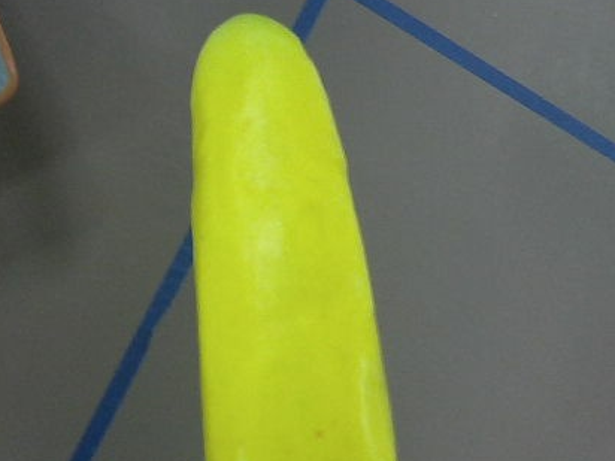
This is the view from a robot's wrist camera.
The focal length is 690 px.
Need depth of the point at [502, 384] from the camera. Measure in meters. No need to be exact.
around 0.42m
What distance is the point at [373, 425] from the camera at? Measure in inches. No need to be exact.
around 5in
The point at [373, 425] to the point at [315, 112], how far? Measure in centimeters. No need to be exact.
around 7cm
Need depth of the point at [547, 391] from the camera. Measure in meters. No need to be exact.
around 0.43m
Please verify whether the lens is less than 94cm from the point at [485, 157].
yep
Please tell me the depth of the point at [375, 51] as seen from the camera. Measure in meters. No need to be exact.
around 0.40m
